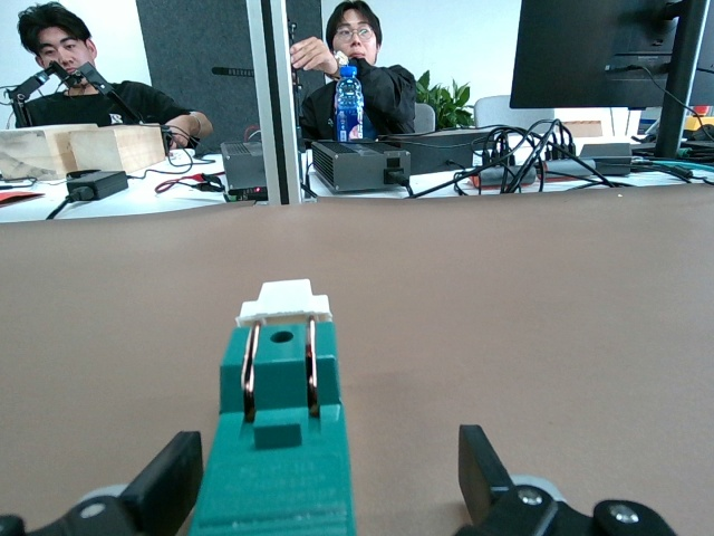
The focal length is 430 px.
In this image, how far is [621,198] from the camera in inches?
21.10

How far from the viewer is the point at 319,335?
0.16 metres

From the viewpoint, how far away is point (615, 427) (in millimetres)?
175

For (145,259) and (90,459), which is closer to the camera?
(90,459)

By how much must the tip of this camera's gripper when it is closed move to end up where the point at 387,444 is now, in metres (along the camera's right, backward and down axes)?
(0.021, -0.007, 0.006)

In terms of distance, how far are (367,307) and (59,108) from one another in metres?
1.73

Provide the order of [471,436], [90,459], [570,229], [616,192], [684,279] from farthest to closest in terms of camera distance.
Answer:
[616,192] → [570,229] → [684,279] → [90,459] → [471,436]

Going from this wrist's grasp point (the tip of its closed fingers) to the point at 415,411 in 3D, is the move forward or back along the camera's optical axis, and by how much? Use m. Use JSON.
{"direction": "forward", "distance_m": 0.024}

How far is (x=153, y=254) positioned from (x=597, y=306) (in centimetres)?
36.8

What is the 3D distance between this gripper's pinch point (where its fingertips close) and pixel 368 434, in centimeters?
1.9

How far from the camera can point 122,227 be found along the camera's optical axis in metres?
0.49

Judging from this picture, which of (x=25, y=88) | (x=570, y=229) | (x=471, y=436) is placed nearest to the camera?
(x=471, y=436)

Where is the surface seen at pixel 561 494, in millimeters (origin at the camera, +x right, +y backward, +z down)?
(69, -147, 76)

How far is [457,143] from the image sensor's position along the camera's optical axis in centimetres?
79.9

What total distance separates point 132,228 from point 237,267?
0.20m

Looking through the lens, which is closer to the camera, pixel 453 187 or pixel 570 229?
pixel 570 229

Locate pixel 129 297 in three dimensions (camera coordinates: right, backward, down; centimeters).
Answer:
(-16.7, -31.1, 1.8)

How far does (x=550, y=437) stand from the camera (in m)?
0.17

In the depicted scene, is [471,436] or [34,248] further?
[34,248]

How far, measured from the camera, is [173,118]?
165.4cm

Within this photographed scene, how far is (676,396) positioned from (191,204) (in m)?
0.56

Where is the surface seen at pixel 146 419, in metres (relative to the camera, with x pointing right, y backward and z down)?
(-0.095, -0.190, 0.065)

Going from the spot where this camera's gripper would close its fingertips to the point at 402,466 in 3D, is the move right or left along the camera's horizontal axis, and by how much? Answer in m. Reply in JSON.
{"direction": "right", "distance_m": 0.026}

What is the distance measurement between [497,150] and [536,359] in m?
0.51

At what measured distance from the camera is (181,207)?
0.58 metres

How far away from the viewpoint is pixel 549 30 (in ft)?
2.46

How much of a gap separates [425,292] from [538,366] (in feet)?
0.34
